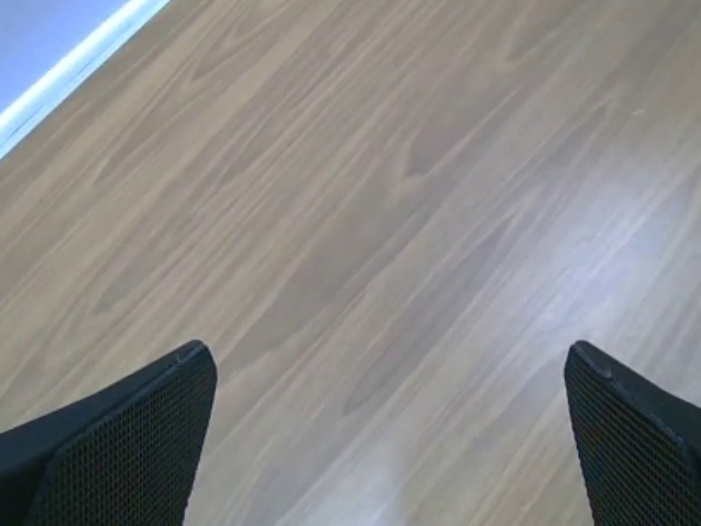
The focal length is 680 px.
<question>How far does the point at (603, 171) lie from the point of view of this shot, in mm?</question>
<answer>419 millimeters.</answer>
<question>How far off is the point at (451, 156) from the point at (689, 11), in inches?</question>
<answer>8 inches.</answer>
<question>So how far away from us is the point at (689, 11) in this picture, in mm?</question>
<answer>446 millimeters.</answer>
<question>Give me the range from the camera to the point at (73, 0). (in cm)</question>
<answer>50 centimeters.</answer>
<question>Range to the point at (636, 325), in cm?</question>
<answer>38 centimeters.</answer>
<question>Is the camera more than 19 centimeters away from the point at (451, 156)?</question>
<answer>Yes.</answer>
